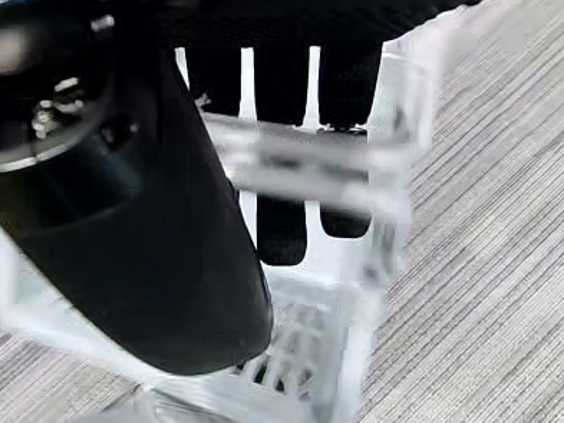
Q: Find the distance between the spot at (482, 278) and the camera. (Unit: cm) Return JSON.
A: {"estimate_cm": 62.1}
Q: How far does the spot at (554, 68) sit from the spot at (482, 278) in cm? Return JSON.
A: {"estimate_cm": 33.8}
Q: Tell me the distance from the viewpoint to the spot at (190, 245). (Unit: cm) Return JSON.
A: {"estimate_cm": 7.5}
